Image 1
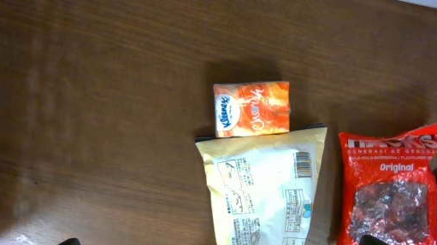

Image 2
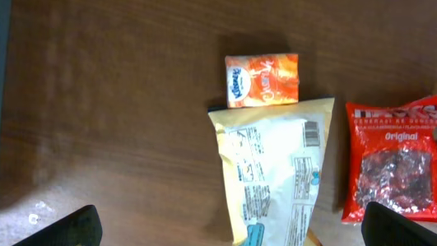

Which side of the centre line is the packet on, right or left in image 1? right
